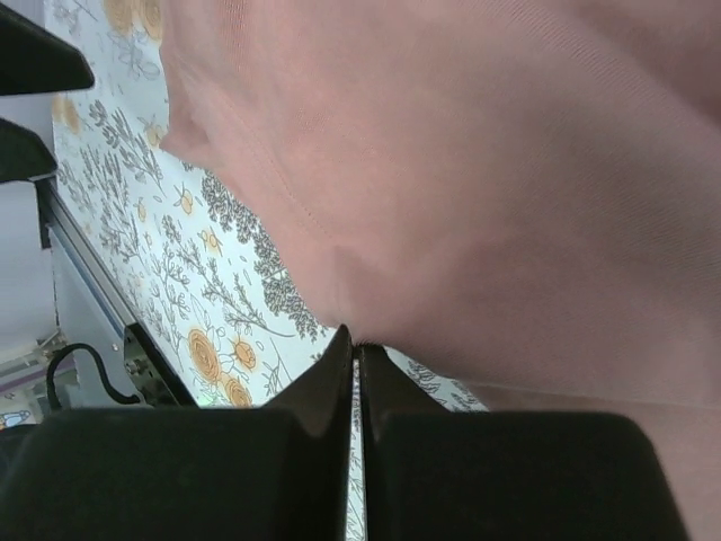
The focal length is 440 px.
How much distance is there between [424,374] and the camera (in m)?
0.165

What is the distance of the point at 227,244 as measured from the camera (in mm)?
235

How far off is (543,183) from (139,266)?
1.029 ft

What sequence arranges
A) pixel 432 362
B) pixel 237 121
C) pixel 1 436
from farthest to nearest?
pixel 1 436 → pixel 237 121 → pixel 432 362

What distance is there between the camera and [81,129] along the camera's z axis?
0.334m

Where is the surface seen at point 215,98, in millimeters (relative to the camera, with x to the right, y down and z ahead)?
(-55, -67, 167)

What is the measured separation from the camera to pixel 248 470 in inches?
1.22

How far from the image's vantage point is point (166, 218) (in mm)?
277

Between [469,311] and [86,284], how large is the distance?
44.7 centimetres

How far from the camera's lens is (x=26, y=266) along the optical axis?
50.0 cm

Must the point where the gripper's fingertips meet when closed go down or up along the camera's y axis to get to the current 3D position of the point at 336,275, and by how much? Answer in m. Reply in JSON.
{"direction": "up", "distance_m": 0.019}

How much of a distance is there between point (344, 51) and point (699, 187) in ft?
0.286

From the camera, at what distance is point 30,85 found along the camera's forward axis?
155 millimetres

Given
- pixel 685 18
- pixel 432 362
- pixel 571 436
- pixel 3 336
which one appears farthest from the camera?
pixel 3 336

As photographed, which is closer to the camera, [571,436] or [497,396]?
[571,436]

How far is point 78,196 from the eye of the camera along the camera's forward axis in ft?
1.265

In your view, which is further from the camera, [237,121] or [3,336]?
[3,336]

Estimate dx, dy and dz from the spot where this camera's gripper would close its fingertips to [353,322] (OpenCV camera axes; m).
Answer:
(-0.001, -0.004, -0.010)

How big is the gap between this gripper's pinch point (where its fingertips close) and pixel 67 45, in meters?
0.141

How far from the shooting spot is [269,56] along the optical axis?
0.439ft

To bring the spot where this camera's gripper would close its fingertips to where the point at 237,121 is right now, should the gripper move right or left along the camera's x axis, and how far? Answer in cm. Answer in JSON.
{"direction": "left", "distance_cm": 4.5}

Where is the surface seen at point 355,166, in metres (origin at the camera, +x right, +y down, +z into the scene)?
(-0.002, -0.033, 0.136)

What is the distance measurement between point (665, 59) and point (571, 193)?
29 mm

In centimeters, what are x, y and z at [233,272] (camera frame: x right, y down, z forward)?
(-6.9, -0.2, 23.9)

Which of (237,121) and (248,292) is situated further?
(248,292)

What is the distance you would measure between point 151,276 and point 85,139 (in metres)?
0.122

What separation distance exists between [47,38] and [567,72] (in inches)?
6.44
